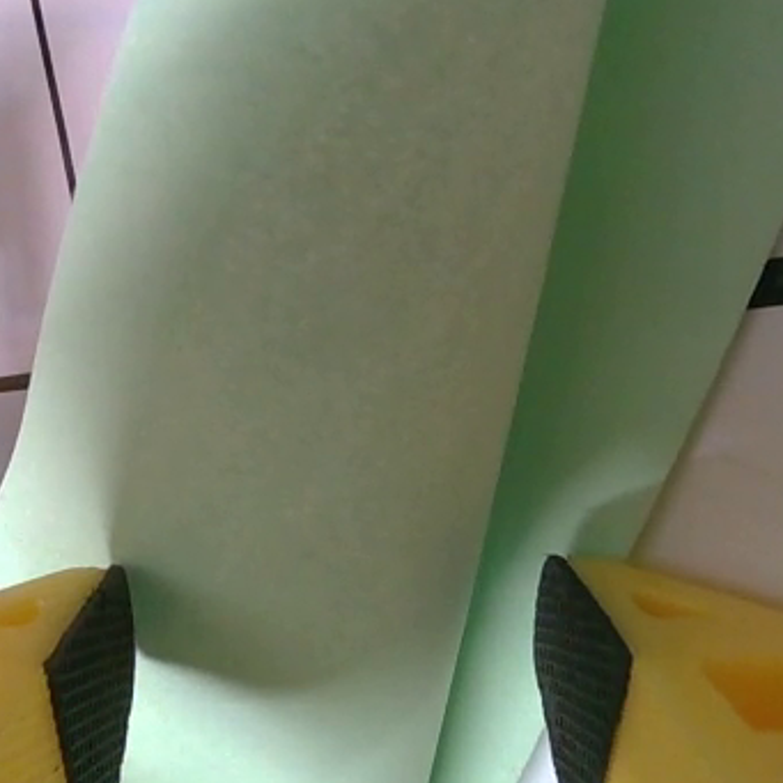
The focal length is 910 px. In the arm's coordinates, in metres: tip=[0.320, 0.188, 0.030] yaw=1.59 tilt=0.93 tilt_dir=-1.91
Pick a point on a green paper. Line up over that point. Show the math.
Green paper: at (304, 265)
Going straight down, the gripper lands at: (350, 604)
Error right in the image ~ -0.002 m
Error up in the image ~ 0.036 m
Image right, in the arm's axes = (cos(yaw), sin(yaw)) = (cos(1.59), sin(1.59)) = (-0.019, 1.000)
Image up, in the arm's axes = (-sin(yaw), cos(yaw)) = (-1.000, -0.019)
Move = error right * image right + error up * image up = -0.002 * (-0.019, 1.000) + 0.036 * (-1.000, -0.019) = (-0.036, -0.003) m
Target = tip + move = (0.320, 0.188) + (-0.036, -0.003) = (0.284, 0.185) m
Distance to move = sqrt((-0.036)**2 + (-0.003)**2) = 0.036 m
Already lined up (within 0.02 m)? 0.036 >= 0.02, so no
